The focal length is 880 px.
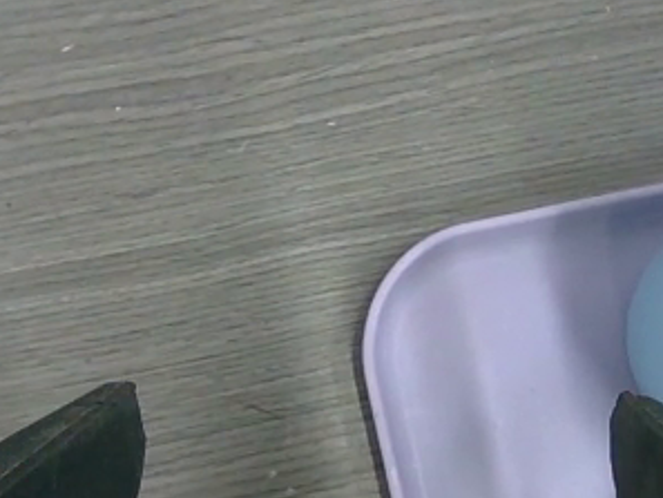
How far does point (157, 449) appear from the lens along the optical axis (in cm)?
22.6

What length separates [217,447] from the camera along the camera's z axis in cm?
22.7

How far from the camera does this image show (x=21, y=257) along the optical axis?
23.4 centimetres

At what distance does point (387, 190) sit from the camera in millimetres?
243

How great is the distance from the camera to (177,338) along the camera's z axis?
0.232 metres

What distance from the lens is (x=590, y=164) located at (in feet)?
0.814

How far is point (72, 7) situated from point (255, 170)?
0.068m

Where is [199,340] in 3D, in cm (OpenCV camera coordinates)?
(-3.4, 2.4, 23.2)

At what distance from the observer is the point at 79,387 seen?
22.8 centimetres

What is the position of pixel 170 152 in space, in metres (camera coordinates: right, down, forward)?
(-0.043, -0.026, 0.242)

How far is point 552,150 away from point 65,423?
0.169 metres

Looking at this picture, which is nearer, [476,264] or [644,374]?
[644,374]

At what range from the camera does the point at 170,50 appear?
9.77 inches

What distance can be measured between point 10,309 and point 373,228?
98 mm

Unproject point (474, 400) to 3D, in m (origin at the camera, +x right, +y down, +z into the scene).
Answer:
(0.039, 0.041, 0.231)

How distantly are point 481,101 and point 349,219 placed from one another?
0.169 ft

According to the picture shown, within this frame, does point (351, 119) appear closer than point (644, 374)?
No

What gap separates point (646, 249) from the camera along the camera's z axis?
24.2 centimetres

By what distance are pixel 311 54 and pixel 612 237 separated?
99 millimetres

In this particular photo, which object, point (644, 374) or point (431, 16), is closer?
point (644, 374)

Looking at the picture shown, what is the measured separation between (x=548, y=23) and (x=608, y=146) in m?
0.040
